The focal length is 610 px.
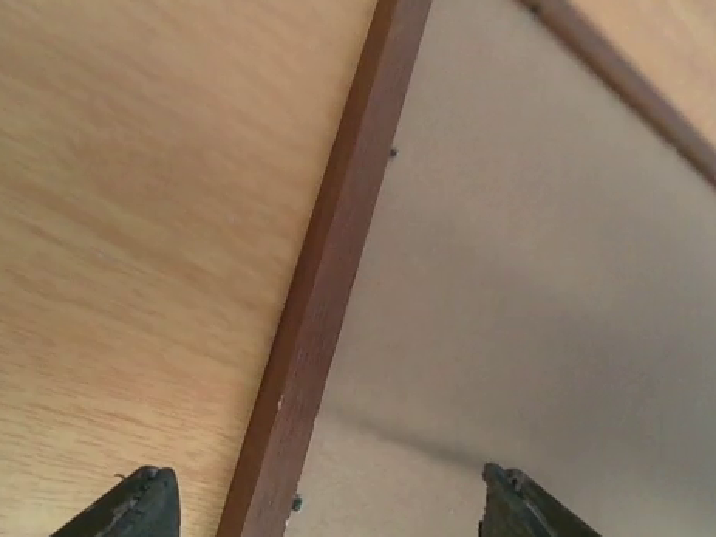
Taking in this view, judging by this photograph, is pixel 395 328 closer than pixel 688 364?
Yes

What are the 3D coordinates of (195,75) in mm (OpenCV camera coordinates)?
(-52, -62, 193)

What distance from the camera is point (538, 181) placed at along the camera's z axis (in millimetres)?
286

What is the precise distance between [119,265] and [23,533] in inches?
3.00

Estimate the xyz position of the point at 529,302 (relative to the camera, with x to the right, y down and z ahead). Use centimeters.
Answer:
(7.6, 1.5, 27.5)

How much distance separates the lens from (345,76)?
0.229m

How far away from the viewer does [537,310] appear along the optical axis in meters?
0.277

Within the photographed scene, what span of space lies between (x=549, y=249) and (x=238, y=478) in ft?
0.579

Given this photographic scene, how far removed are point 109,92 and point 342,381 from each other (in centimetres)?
12.1

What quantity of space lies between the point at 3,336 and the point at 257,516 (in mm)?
92

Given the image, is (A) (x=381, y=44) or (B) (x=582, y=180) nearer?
(A) (x=381, y=44)

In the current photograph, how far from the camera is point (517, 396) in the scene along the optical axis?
265 millimetres

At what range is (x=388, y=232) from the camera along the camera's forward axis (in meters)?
0.233

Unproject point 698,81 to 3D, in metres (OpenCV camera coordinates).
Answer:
(0.215, -0.118, 0.396)

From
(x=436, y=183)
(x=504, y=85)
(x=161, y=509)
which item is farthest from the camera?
(x=504, y=85)

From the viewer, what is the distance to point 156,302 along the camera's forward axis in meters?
0.179

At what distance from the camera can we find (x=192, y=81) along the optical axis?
0.192 metres

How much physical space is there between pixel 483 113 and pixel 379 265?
0.089m

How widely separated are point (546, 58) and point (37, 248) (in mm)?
244

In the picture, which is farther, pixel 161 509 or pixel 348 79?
pixel 348 79

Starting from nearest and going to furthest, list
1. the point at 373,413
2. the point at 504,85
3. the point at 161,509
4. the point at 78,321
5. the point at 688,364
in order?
the point at 161,509 < the point at 78,321 < the point at 373,413 < the point at 504,85 < the point at 688,364

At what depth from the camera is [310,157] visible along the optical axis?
0.711 feet

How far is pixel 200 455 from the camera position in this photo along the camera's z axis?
183mm
